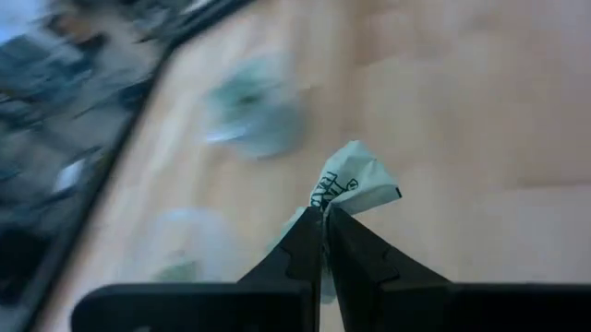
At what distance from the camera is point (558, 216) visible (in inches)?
5.46

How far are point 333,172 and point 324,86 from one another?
0.19 m

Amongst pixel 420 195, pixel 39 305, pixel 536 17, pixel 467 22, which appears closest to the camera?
pixel 420 195

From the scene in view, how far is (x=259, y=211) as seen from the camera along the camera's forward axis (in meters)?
0.24

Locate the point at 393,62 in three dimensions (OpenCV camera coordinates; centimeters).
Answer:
(7.9, -8.8, 24.5)

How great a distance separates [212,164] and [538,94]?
26.6 cm

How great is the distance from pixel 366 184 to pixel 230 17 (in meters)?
0.50

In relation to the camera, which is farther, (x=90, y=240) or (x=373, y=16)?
(x=90, y=240)

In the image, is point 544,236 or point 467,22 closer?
point 544,236

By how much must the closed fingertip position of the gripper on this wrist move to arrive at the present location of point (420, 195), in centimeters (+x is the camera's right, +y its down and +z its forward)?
(6.3, -0.3, 6.8)

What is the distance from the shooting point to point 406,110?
0.21 m

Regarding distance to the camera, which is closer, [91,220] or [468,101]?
[468,101]

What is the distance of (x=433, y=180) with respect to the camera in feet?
0.58

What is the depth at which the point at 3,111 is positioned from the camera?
259.2 centimetres

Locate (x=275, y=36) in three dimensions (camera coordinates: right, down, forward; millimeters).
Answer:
(-29, -169, 378)

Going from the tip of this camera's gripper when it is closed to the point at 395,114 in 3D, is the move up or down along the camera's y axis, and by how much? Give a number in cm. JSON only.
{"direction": "up", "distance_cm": 5.9}

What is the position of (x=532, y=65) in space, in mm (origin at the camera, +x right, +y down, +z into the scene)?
(144, -64, 182)

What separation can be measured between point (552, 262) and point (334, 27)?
0.28 metres

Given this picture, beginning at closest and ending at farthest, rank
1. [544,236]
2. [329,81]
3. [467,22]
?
[544,236] → [467,22] → [329,81]

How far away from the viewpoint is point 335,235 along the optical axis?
89 mm

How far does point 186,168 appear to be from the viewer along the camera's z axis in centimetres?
32.9

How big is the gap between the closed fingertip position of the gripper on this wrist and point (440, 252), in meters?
0.08

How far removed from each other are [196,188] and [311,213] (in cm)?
22.8

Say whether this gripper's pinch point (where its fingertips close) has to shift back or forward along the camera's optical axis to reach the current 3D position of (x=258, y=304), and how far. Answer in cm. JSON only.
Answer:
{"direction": "back", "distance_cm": 7.5}

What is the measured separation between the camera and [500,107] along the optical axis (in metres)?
0.18

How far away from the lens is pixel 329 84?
27.4cm

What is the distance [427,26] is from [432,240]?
18.2 cm
